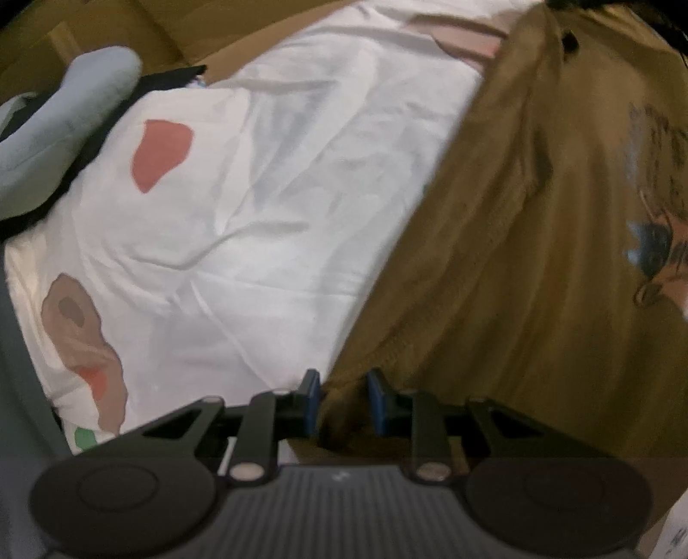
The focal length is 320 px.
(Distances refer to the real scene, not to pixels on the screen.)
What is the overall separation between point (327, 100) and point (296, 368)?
0.21m

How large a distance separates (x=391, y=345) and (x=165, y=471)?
0.13m

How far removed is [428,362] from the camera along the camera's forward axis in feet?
0.53

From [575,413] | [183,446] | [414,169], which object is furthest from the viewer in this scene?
[414,169]

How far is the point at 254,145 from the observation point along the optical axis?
0.23 meters

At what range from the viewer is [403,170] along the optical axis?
194mm

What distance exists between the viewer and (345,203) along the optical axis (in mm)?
197

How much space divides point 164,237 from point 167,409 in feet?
0.41

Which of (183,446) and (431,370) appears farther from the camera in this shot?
(431,370)

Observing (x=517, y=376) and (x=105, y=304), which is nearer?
(x=517, y=376)

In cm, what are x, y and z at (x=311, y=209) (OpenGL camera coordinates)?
(-1.8, 6.0, -20.0)

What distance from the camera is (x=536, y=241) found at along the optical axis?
0.521ft

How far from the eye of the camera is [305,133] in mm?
218

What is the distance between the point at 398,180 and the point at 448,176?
34 mm

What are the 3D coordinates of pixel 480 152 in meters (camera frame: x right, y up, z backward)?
(0.092, 0.096, -0.174)

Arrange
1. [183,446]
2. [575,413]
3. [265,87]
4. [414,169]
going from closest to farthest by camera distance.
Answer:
1. [183,446]
2. [575,413]
3. [414,169]
4. [265,87]

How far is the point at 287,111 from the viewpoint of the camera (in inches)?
9.09

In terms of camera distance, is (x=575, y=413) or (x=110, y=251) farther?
(x=110, y=251)

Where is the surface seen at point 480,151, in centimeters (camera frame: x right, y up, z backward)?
(9.3, 9.7, -17.4)

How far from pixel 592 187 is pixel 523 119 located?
0.231ft

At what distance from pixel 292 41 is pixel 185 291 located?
292 millimetres

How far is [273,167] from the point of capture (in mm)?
216

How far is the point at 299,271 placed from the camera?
19.2 cm
